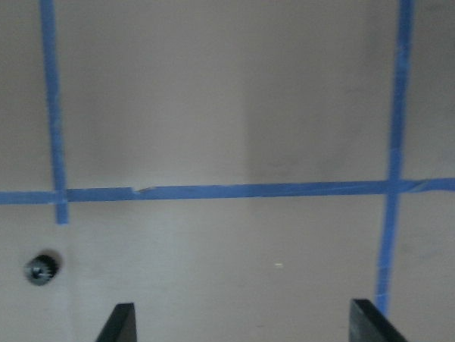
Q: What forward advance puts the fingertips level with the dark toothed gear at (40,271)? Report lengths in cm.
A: 10.8 cm
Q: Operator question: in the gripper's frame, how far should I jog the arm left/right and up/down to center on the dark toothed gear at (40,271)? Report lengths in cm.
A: left by 14.6 cm, down by 2.3 cm
